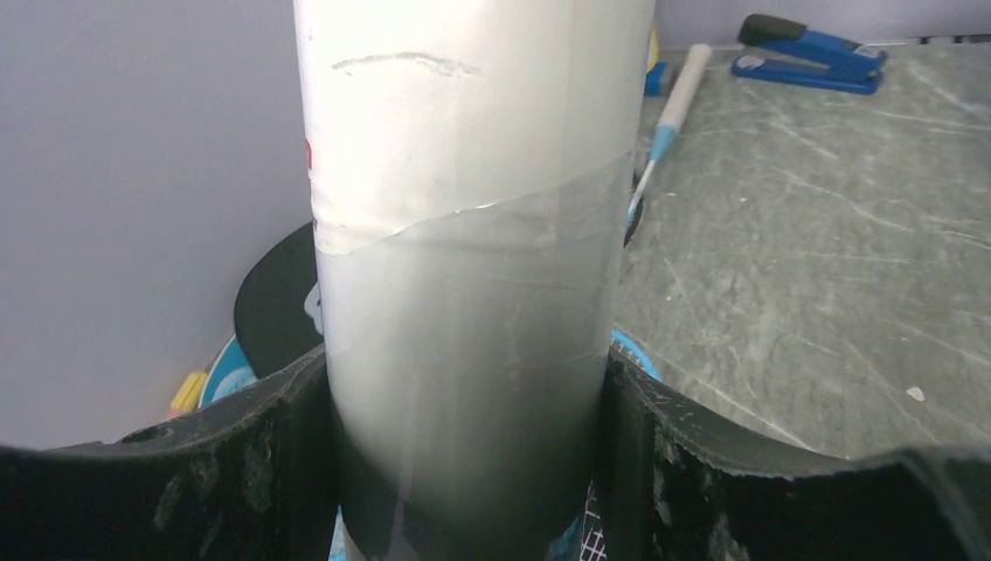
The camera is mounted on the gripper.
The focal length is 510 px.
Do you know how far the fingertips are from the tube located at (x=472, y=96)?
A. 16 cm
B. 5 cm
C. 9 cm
C
